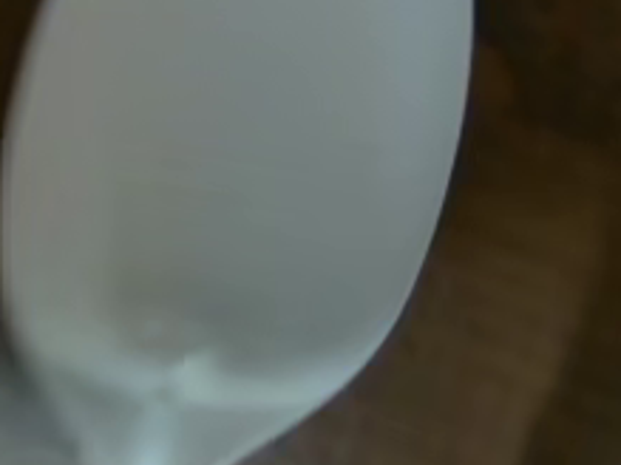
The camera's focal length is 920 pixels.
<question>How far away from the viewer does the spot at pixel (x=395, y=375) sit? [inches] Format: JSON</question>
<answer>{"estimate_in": 3.7}</answer>
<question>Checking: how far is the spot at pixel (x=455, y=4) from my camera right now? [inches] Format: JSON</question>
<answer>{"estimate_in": 3.2}</answer>
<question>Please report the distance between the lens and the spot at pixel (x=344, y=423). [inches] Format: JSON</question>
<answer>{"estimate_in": 3.8}</answer>
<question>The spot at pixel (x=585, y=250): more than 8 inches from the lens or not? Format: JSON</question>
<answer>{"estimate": false}</answer>
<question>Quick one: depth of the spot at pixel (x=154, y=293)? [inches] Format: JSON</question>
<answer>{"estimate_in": 3.4}</answer>
